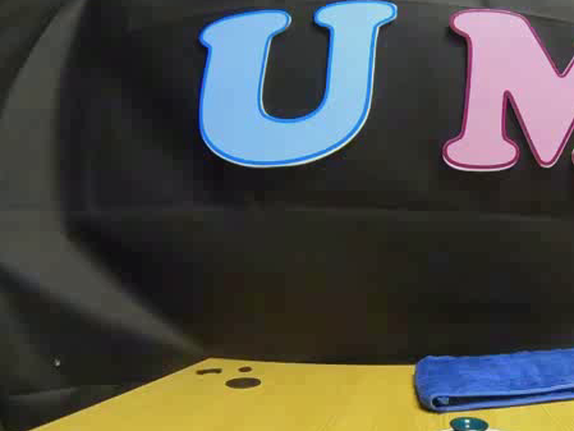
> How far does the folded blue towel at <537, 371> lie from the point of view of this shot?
Looks like 15.9 in.
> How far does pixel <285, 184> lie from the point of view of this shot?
Looks like 24.8 in.
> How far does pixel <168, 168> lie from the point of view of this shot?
Looks like 26.9 in.
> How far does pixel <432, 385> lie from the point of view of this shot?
Looks like 16.1 in.
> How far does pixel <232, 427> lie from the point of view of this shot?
Looks like 15.1 in.
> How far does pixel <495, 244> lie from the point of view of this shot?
Looks like 21.3 in.
